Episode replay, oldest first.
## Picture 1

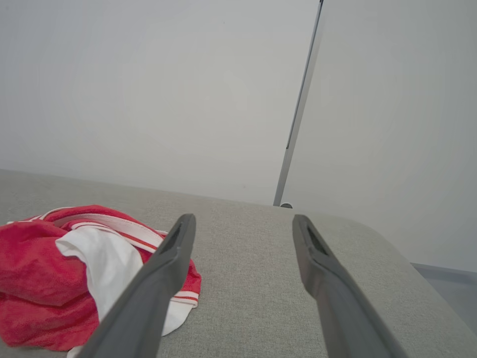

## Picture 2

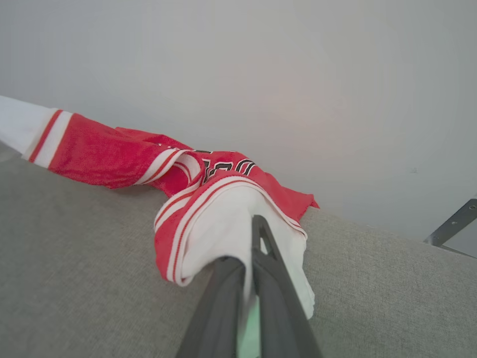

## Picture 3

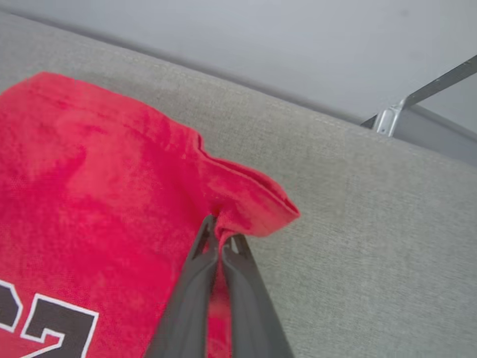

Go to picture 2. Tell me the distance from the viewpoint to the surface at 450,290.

0.218 m

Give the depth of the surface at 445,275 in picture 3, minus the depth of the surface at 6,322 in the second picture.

0.049 m

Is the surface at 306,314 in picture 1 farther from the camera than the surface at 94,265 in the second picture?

yep

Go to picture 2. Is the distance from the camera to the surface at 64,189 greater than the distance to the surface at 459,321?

yep

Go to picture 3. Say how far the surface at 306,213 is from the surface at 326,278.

0.051 m

